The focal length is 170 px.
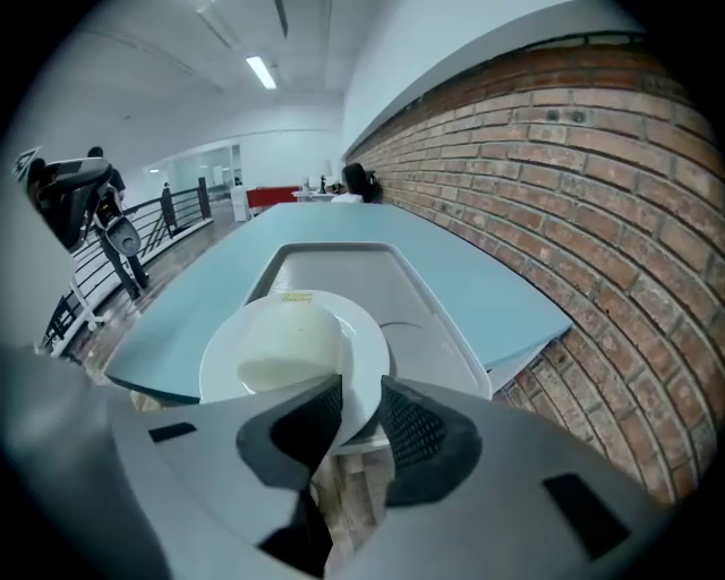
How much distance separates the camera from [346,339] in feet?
0.46

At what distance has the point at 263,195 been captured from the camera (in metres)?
3.06

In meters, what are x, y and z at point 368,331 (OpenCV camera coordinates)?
(0.006, 0.032, 0.145)

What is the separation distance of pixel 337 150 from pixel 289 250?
4.53 m

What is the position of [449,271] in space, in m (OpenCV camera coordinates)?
(0.185, -0.048, 0.339)

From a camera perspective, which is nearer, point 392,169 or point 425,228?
point 425,228

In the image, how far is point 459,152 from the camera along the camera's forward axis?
0.52m

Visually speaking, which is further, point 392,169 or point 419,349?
point 392,169

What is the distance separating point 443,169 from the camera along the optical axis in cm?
62.8

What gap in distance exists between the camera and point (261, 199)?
3099 millimetres

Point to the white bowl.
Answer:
[284, 341]

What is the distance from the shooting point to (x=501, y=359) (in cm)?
17.0

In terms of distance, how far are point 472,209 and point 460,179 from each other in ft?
0.48

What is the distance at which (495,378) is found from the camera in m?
0.37

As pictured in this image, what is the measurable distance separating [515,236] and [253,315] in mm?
617

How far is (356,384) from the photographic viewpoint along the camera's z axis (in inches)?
4.68

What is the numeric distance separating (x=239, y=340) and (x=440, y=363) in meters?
0.19

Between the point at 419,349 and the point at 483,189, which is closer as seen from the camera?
the point at 419,349
